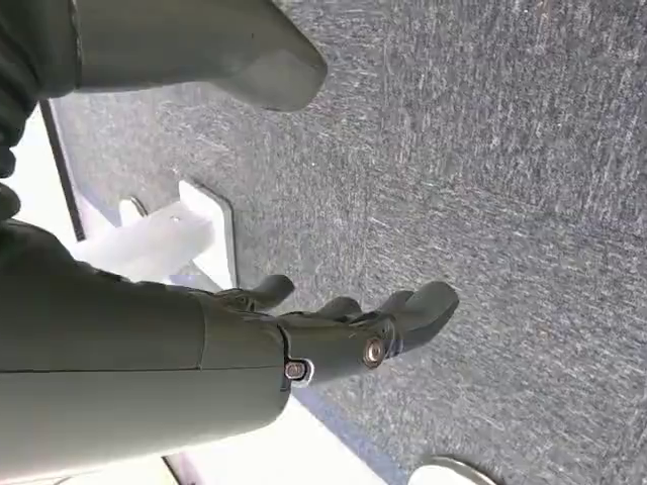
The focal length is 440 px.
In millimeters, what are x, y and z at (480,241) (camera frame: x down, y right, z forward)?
(-1, 269, 739)

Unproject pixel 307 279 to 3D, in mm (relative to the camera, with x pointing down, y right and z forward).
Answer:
(100, -41, 1185)

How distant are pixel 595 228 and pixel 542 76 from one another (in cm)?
22.2

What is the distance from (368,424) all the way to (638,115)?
95.6cm

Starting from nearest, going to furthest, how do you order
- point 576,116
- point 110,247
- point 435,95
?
point 576,116, point 435,95, point 110,247

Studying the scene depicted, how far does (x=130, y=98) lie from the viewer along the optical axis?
1.786 meters

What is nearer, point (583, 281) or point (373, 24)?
point (583, 281)

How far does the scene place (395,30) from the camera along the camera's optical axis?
74.5 centimetres

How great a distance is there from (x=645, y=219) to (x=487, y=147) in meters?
0.237

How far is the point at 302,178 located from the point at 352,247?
21.4 cm

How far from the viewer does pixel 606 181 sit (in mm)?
567

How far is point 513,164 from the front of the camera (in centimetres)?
65.7

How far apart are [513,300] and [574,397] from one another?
18.0 cm

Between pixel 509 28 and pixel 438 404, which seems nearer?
pixel 509 28

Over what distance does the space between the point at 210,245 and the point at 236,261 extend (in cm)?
10.8

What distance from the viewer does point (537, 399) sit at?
2.446 ft

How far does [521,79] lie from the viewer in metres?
0.610

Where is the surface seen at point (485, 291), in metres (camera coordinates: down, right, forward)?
(0.086, 0.286, 0.762)

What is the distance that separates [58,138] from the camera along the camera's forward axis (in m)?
3.050

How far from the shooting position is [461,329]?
2.716ft

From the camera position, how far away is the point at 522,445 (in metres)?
0.797

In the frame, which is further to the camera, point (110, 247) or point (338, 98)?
point (110, 247)

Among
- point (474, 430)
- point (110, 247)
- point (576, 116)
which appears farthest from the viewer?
point (110, 247)
